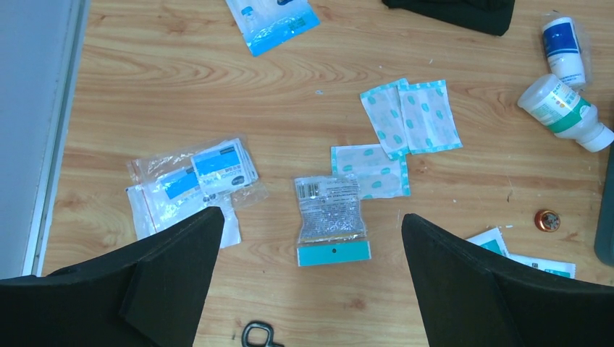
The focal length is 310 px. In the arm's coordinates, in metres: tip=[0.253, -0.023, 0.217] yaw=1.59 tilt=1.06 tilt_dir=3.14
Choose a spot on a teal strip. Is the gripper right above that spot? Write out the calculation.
Teal strip: at (334, 254)
Spot straight below the gripper: (306, 226)
Offset right in the picture ≈ 0.030 m
Offset up in the picture ≈ -0.030 m
Picture right, in the arm's axes = (cos(yaw), sin(yaw)) = (cos(1.59), sin(1.59)) = (-0.019, 1.000)
Picture up, in the arm's axes = (-sin(yaw), cos(yaw)) = (-1.000, -0.019)
Move = offset right × picture right + offset up × picture up = 0.030 × (-0.019, 1.000) + (-0.030) × (-1.000, -0.019) = (0.029, 0.031) m
Target = tip + move = (0.253, -0.023) + (0.029, 0.031) = (0.282, 0.008) m
Length of the move = √(0.029² + 0.031²) = 0.042 m
Lined up (within 0.02 m)? 0.042 ≥ 0.02, so no
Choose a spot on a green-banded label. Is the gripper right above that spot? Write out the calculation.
Green-banded label: at (568, 112)
Spot straight below the gripper: (306, 226)
Offset right in the picture ≈ 0.284 m
Offset up in the picture ≈ 0.128 m
Picture right, in the arm's axes = (cos(yaw), sin(yaw)) = (cos(1.59), sin(1.59)) = (-0.019, 1.000)
Picture up, in the arm's axes = (-sin(yaw), cos(yaw)) = (-1.000, -0.019)
Move = offset right × picture right + offset up × picture up = 0.284 × (-0.019, 1.000) + 0.128 × (-1.000, -0.019) = (-0.133, 0.282) m
Target = tip + move = (0.253, -0.023) + (-0.133, 0.282) = (0.120, 0.259) m
Length of the move = √((-0.133)² + 0.282²) = 0.312 m
Lined up (within 0.02 m)? 0.312 ≥ 0.02, so no
